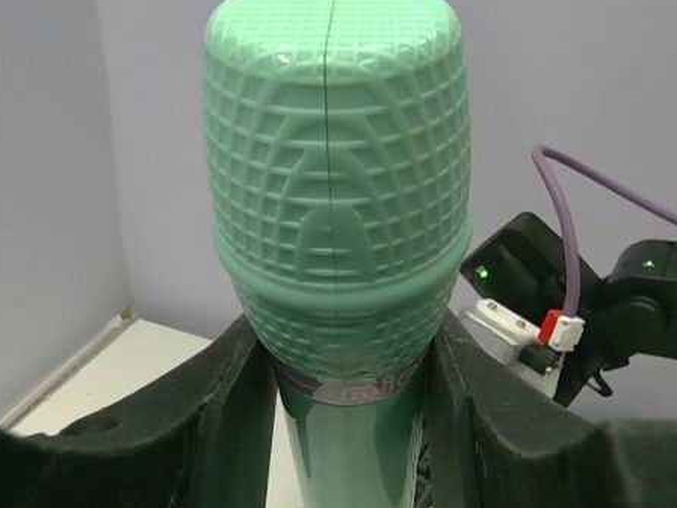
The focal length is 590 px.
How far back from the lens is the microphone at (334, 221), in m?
0.09 meters
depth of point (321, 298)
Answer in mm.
95 millimeters
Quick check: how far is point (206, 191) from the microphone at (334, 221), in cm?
73 centimeters
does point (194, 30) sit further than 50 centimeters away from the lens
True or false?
true
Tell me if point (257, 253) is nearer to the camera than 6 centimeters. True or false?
false
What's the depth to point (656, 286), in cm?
36 centimeters
